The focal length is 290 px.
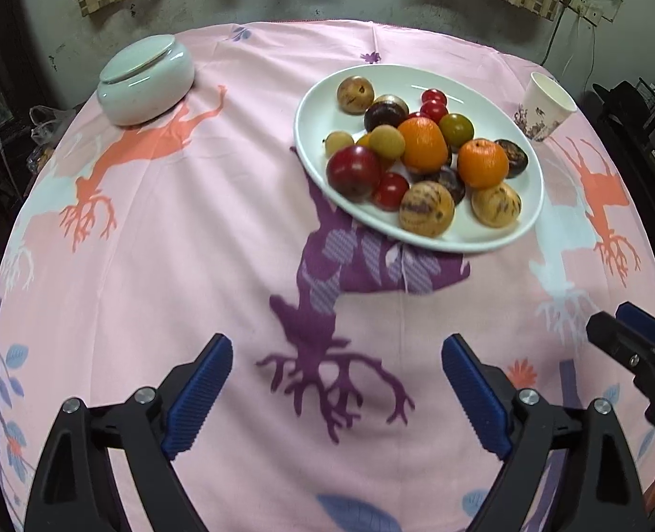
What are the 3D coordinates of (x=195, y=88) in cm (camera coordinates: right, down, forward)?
(-18.0, -23.6, 31.0)

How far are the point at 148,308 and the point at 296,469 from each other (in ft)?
0.536

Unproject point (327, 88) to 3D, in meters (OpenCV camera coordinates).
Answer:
(-0.001, -0.188, 0.270)

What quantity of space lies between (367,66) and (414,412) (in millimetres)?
355

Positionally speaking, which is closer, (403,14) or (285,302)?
(285,302)

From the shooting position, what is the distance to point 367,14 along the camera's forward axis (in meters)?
0.675

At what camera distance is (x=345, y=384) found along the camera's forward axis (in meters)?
0.188

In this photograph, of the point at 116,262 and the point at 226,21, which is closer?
the point at 116,262

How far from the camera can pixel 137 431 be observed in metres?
0.055

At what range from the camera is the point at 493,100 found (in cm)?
31.9

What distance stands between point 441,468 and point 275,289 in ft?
0.603

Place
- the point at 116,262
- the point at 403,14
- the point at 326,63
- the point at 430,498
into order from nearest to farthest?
the point at 430,498, the point at 116,262, the point at 326,63, the point at 403,14

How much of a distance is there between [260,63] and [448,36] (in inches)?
14.30

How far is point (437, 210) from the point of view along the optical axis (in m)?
0.192

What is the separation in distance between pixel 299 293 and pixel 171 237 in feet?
0.401

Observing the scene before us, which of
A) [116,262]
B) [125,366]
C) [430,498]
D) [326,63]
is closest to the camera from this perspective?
[430,498]

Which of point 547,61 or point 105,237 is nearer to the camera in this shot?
point 105,237

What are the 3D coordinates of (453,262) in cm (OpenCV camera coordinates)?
(10.4, -0.3, 22.6)

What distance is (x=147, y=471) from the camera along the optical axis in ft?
0.144

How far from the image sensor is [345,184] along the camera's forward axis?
20.0cm

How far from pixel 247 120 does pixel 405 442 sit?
12.96 inches

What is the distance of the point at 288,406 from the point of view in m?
0.181

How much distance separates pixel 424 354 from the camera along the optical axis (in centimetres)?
19.7
